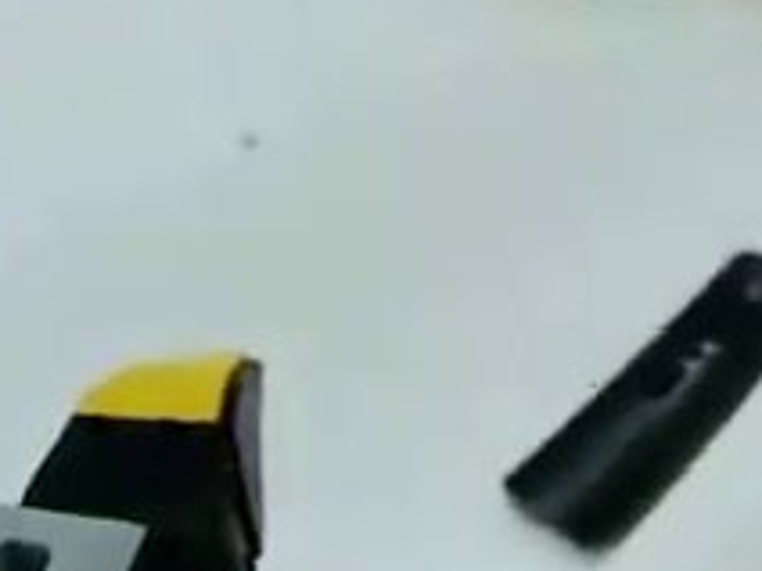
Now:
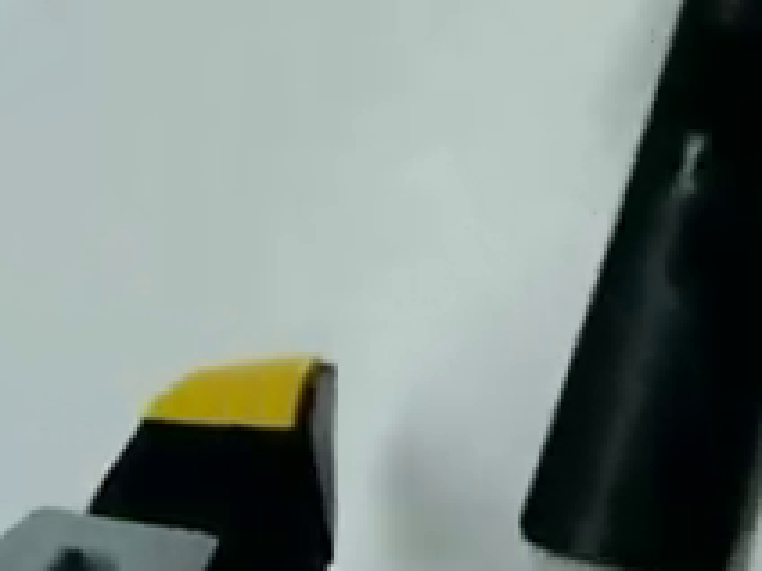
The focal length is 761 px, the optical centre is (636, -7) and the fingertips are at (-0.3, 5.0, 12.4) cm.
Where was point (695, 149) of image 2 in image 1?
[708, 349]
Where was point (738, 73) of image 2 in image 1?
[742, 308]
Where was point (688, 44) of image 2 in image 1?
[722, 286]
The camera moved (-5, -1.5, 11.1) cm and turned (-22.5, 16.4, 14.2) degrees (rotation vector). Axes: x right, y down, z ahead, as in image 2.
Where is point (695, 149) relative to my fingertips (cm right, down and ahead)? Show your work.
Same point in image 1: (708, 349)
Lens distortion: too large to triangulate
Depth by eye ≈ 17.0 cm
Right of the camera = (x - centre x) · depth / focal length = (695 - 636) · 17.0 / 761 = 1.3 cm
Down from the camera = (y - centre y) · depth / focal length = (149 - (-7)) · 17.0 / 761 = 3.5 cm
Offset = (right, down, depth) - fingertips = (1.3, 3.5, 17.0) - (-0.3, 5.0, 12.4) = (1.6, -1.5, 4.6) cm
Would closing now pinch that exact spot? no
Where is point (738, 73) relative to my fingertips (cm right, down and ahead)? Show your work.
Same point in image 1: (742, 308)
Lens distortion: too large to triangulate
Depth by eye ≈ 18.5 cm
Right of the camera = (x - centre x) · depth / focal length = (738 - 636) · 18.5 / 761 = 2.5 cm
Down from the camera = (y - centre y) · depth / focal length = (73 - (-7)) · 18.5 / 761 = 1.9 cm
Offset = (right, down, depth) - fingertips = (2.5, 1.9, 18.5) - (-0.3, 5.0, 12.4) = (2.8, -3.1, 6.1) cm
Would closing now pinch that exact spot? no
